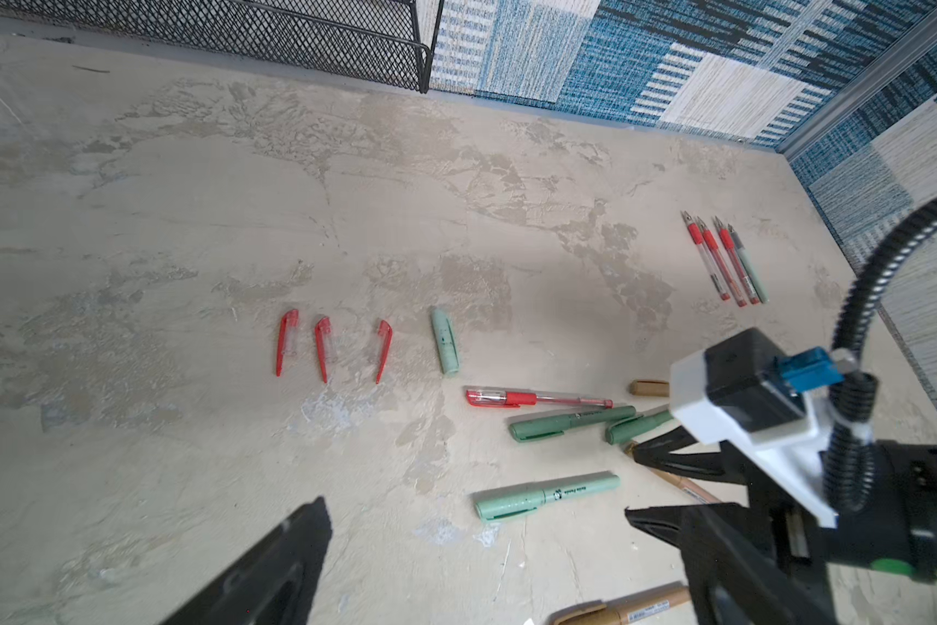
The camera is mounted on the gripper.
Horizontally, the pale mint capped pen at pixel (548,494) is offset from the gripper to the right.
Depth-wise, along the approach, the pale mint capped pen at pixel (548,494) lies in front of the fingers by 0.151 m.
